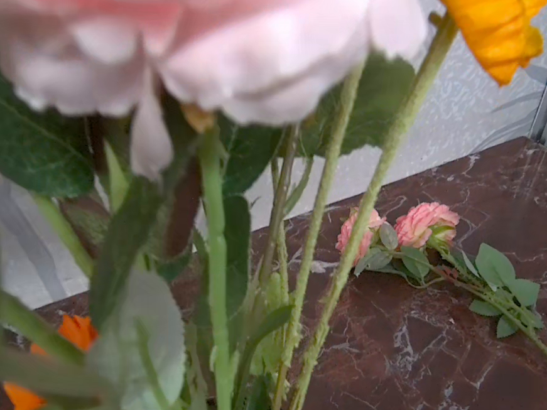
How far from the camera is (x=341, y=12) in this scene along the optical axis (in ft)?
0.176

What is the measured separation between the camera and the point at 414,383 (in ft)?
1.335

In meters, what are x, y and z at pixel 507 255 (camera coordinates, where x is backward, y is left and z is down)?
(-0.535, -0.291, 0.062)

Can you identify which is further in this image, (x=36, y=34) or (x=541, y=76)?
(x=541, y=76)

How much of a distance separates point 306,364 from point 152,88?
0.117m

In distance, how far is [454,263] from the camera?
0.486 metres

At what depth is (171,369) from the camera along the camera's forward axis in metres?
0.091

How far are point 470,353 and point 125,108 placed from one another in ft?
1.511

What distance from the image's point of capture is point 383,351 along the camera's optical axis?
438 mm

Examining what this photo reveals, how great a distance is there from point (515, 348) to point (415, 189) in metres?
0.273

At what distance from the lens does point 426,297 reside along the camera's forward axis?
19.35 inches

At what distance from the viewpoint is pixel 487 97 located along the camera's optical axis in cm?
69.9

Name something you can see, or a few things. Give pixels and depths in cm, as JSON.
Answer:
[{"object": "pink-flower stem", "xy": [427, 223], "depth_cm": 50.4}]

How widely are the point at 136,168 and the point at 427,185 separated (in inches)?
25.23

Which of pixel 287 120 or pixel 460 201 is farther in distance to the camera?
pixel 460 201

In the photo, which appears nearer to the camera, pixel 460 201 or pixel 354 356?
pixel 354 356

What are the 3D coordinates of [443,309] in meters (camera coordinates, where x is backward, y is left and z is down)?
(-0.477, -0.192, 0.113)

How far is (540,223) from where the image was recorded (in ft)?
1.882
